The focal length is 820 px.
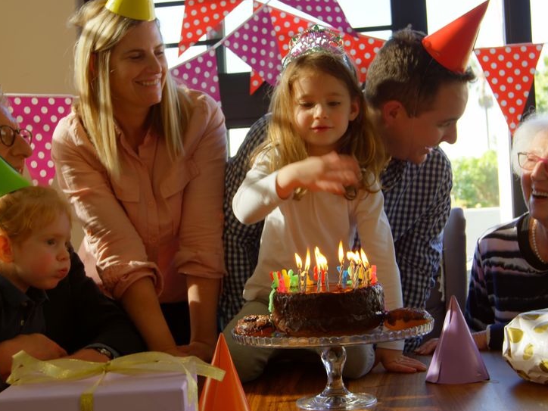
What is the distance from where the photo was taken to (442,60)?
2.14 metres

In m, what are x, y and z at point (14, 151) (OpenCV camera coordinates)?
(-0.57, -0.12, 1.80)

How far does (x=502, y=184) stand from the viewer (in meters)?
3.73

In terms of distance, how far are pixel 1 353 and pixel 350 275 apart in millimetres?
656

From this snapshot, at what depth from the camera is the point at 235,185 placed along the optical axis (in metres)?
2.19

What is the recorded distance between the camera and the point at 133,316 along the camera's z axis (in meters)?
2.02

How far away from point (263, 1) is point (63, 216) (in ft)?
6.12

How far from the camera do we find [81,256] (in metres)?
2.31

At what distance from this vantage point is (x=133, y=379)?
3.33 feet

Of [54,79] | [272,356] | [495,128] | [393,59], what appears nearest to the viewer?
[272,356]

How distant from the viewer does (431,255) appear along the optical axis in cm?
227

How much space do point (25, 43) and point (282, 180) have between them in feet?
6.65

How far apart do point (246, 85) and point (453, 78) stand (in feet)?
4.44

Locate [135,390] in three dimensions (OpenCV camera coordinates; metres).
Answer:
(-0.16, 0.22, 0.96)

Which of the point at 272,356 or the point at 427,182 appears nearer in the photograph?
the point at 272,356

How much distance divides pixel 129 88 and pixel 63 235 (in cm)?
57

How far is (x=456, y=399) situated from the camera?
143 centimetres

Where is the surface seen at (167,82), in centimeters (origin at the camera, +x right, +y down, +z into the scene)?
(-28, -32, 215)

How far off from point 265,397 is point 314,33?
106 centimetres

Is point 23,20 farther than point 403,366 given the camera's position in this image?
Yes

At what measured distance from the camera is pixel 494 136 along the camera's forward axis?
439cm

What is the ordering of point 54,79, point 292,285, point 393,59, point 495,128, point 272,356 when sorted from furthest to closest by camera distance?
point 495,128, point 54,79, point 393,59, point 272,356, point 292,285
